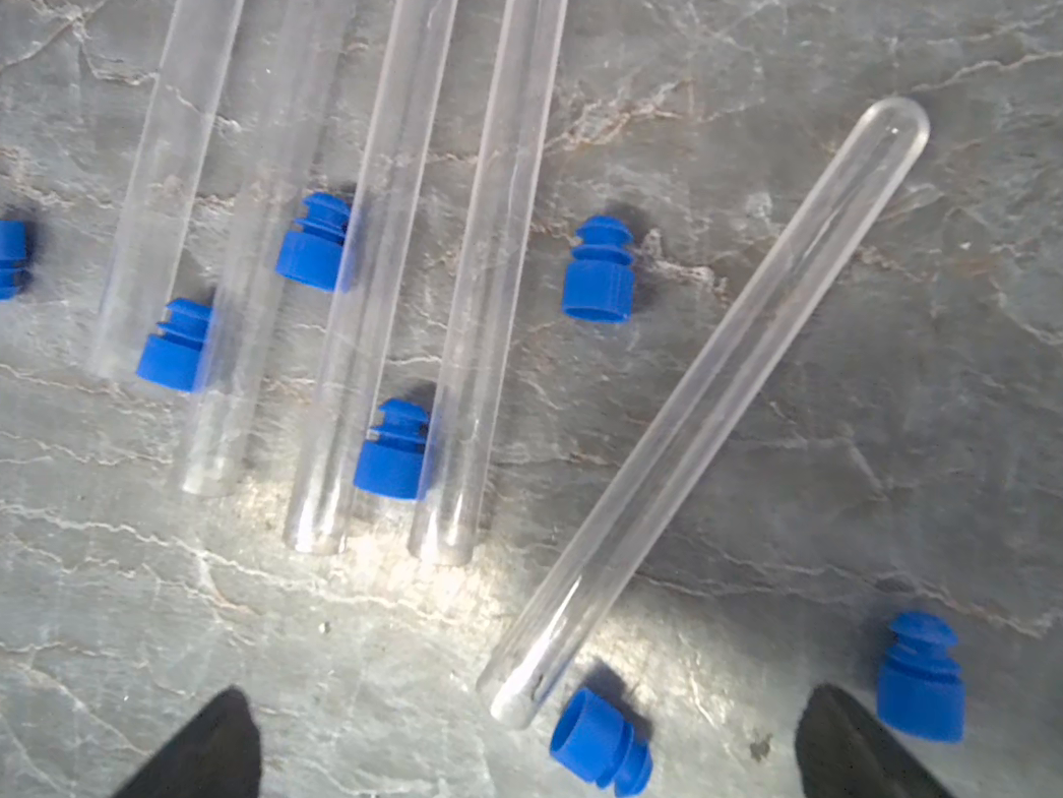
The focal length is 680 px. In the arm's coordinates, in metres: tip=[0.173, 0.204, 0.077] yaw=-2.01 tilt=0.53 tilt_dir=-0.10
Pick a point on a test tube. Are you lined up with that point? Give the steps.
Test tube: pixel (800, 267)
Spot straight below the gripper: (582, 587)
Error right in the picture ≈ 0.047 m
Error up in the picture ≈ 0.069 m
Picture right, in the arm's axes = (cos(yaw), sin(yaw)) = (cos(-2.01), sin(-2.01)) = (-0.425, -0.905)
Picture up, in the arm's axes = (-sin(yaw), cos(yaw)) = (0.905, -0.425)
Move = error right · picture right + error up · picture up = 0.047 · (-0.425, -0.905) + 0.069 · (0.905, -0.425) = (0.042, -0.072) m
Target = tip + move = (0.173, 0.204) + (0.042, -0.072) = (0.215, 0.132) m
Length of the move = √(0.042² + (-0.072)²) = 0.083 m
Lined up (within 0.02 m)? 0.083 ≥ 0.02, so no
